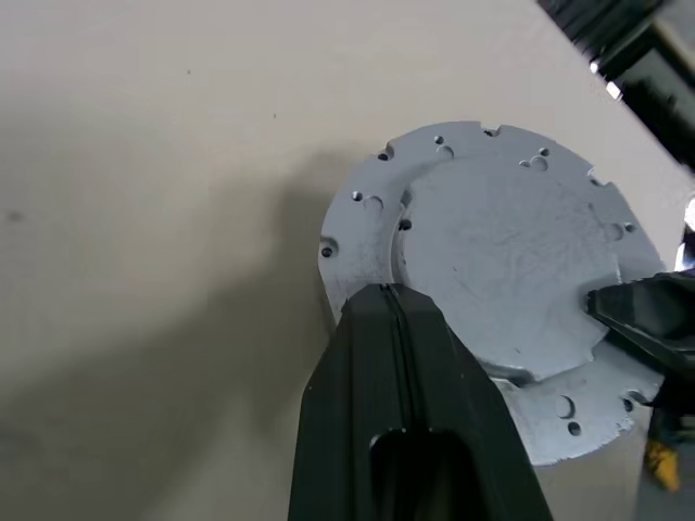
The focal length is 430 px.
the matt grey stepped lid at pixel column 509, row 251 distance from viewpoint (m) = 0.11
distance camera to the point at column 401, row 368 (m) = 0.07
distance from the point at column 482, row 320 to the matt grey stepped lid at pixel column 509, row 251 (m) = 0.02
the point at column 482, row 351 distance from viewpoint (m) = 0.10
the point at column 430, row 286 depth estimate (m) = 0.10
